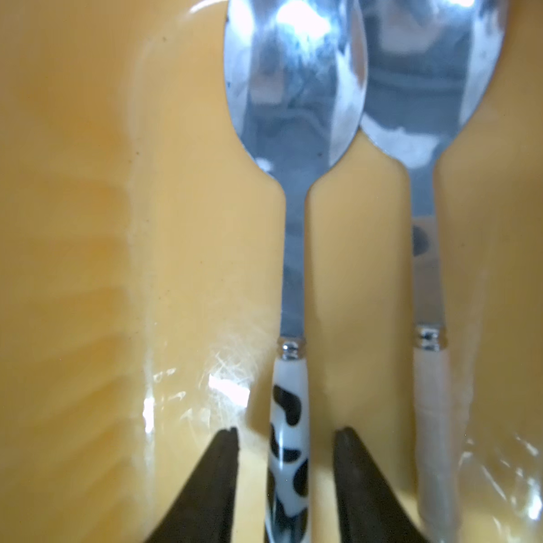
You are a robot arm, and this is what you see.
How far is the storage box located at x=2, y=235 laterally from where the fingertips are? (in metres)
Left 0.066 metres.
